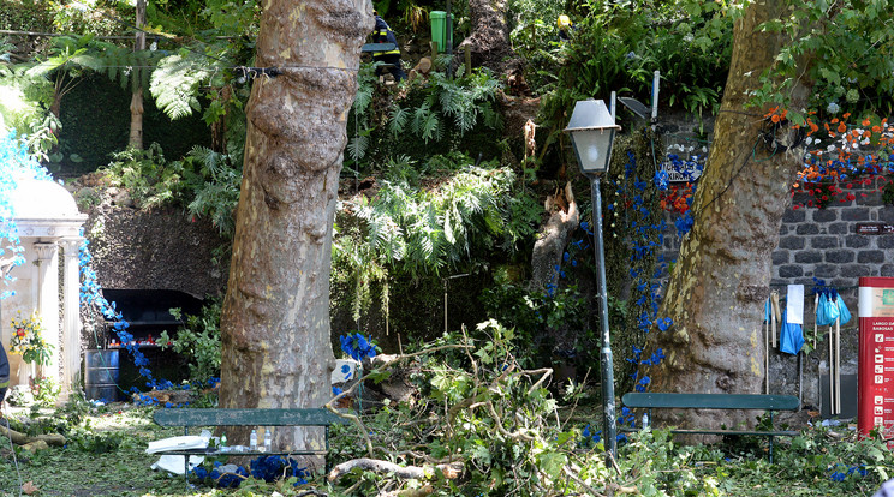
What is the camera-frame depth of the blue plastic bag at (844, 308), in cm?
2189.1
